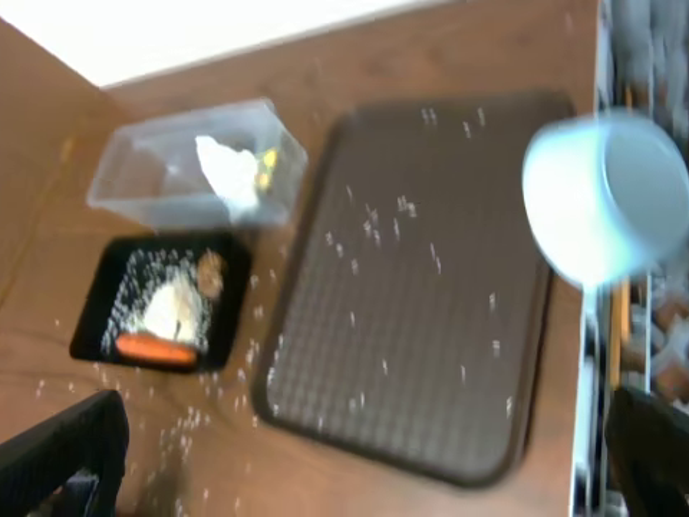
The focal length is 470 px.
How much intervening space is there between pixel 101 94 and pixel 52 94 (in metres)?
0.090

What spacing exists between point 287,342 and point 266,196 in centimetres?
17.3

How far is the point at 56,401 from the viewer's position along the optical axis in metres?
0.717

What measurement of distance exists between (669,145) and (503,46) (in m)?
0.306

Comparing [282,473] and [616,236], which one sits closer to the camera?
[616,236]

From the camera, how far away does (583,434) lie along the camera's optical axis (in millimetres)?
280

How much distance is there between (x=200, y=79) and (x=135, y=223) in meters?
0.284

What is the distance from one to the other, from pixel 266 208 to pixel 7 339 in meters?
0.603

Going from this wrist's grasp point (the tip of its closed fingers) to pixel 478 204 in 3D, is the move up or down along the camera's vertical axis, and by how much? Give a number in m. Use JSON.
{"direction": "up", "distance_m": 0.091}

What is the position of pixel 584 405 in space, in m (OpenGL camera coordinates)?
(0.152, -0.093, -0.285)

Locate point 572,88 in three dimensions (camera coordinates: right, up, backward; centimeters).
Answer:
(24.0, 17.9, -47.5)

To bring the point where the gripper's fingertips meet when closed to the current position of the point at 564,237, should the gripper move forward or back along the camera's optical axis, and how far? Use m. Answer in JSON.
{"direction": "forward", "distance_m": 0.188}

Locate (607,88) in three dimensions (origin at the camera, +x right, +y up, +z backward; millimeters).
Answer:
(212, 137, -361)

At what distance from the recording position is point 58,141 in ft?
3.242

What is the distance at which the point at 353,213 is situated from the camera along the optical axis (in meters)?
0.557

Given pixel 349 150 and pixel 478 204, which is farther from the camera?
pixel 349 150

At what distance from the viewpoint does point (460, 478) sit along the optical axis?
395 millimetres

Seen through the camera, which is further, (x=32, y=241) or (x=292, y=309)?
(x=32, y=241)

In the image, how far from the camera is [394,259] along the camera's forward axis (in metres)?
0.506

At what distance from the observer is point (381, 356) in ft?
1.551

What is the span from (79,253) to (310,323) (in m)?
0.526

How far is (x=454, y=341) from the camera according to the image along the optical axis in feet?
1.446

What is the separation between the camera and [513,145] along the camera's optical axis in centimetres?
48.3

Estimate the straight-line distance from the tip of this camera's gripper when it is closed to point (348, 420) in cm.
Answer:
39.2

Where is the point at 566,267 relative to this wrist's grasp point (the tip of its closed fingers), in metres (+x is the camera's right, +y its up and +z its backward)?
(0.138, 0.028, -0.197)

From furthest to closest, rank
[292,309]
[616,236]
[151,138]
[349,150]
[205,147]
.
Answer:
[151,138] > [205,147] > [349,150] > [292,309] > [616,236]

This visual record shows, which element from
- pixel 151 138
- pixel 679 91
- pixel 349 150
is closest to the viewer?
pixel 679 91
